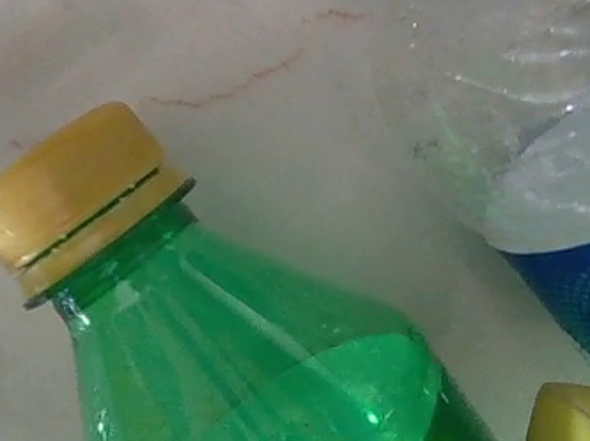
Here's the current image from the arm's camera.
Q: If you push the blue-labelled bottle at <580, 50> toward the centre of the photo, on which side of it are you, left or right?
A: Right
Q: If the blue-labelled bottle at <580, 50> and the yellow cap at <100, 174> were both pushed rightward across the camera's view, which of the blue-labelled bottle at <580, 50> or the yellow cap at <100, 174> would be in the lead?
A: The blue-labelled bottle
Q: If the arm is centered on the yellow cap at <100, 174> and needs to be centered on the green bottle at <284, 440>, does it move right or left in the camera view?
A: Right
